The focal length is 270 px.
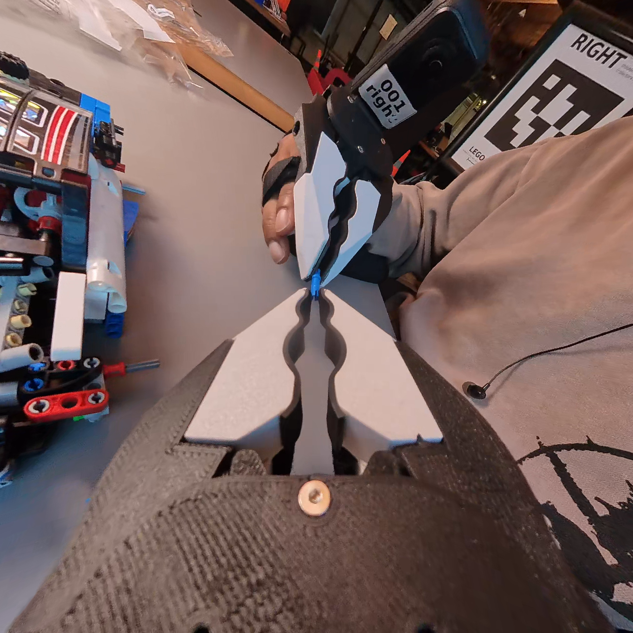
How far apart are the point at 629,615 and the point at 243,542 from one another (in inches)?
9.74

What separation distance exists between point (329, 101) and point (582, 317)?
248 millimetres

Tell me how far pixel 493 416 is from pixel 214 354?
239 mm

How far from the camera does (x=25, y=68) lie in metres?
0.153

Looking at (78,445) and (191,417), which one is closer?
(191,417)

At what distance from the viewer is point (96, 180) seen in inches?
5.77

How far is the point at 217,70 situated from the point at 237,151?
22.7cm

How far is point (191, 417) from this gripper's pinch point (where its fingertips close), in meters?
0.098

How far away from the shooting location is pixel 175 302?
18.5cm

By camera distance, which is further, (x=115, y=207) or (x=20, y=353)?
(x=115, y=207)

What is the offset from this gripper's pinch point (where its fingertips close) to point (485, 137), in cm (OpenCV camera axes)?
(38.3, -39.0, 44.9)

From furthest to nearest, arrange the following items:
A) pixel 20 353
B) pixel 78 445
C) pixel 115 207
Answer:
pixel 115 207
pixel 78 445
pixel 20 353

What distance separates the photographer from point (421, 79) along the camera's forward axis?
0.578ft

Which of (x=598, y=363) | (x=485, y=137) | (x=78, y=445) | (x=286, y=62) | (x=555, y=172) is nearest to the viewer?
(x=78, y=445)

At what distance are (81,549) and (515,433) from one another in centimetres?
26.3

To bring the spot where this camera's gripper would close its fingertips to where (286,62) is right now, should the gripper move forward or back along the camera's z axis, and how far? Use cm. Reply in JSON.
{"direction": "forward", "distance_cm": 83.0}

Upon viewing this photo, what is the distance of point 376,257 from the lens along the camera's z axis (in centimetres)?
37.3

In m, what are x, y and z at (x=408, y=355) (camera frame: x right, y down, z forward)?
(0.031, 0.013, 0.090)

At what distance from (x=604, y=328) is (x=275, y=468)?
0.829 ft

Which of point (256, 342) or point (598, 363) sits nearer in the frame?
point (256, 342)

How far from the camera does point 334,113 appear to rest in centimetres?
18.2

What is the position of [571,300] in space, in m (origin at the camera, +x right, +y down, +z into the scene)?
(0.206, -0.013, 0.215)

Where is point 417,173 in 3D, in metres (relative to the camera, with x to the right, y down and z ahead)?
(1.223, -1.732, 3.226)

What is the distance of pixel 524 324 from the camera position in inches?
9.22

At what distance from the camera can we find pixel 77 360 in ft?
0.368

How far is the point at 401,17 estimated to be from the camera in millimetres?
4355

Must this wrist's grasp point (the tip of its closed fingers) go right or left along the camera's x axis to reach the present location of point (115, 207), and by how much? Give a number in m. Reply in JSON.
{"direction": "left", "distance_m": 0.114}
